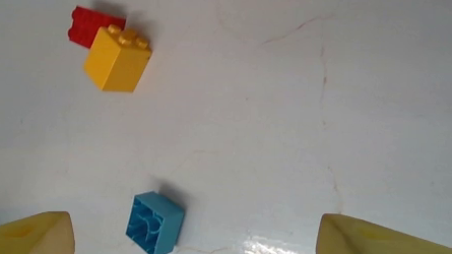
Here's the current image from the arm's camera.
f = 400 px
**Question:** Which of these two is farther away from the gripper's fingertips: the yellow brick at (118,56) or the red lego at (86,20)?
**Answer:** red lego

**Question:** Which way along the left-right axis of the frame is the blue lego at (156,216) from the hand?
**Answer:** left

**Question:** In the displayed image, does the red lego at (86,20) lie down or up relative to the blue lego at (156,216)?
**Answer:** up

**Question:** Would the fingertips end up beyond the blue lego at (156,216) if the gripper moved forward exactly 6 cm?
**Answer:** no

